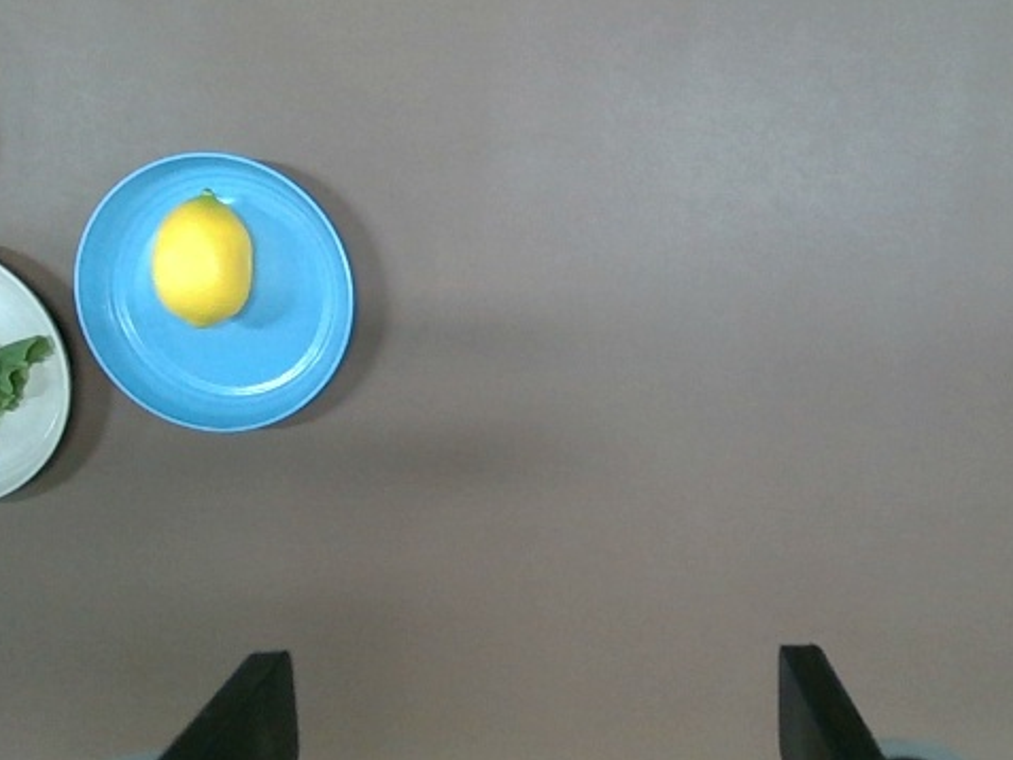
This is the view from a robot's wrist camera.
Can you estimate how wide the lemon located at (x=202, y=262) actually is (mm)? No need to be exact. Return JSON.
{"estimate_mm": 67}
How far does the camera sit from the blue plate located at (x=283, y=366) (mm)? No need to be exact. Return JSON.
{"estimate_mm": 596}
Give the 3D distance separating the lemon located at (x=202, y=262) and the blue plate located at (x=283, y=366). Measure in mm. No need to be exact. Return JSON.
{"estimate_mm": 99}
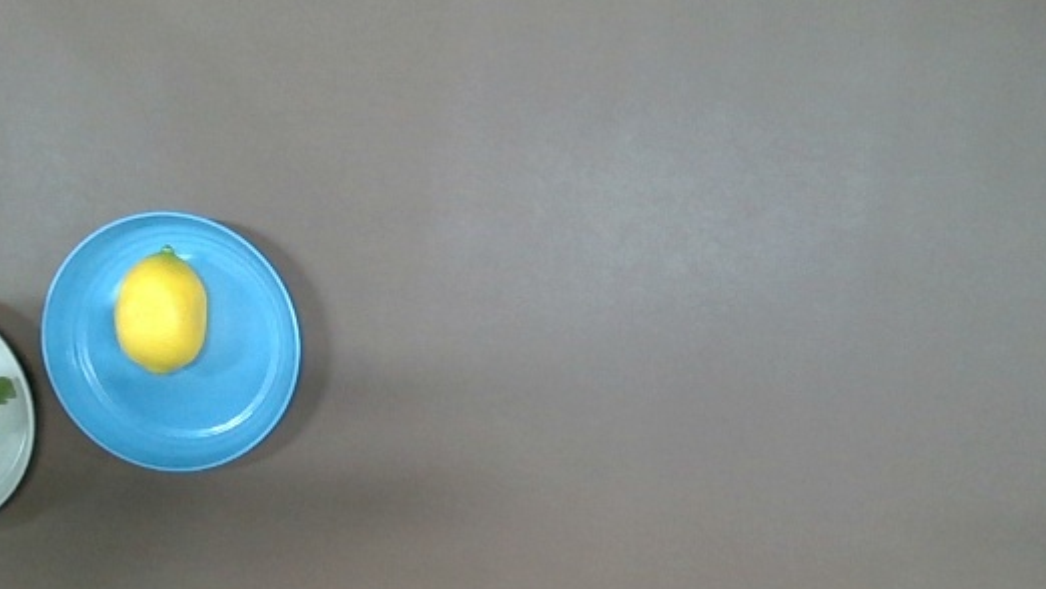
How far does the camera sit from the lemon located at (x=163, y=313) (mm)? No need to be exact. Return JSON.
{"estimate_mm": 539}
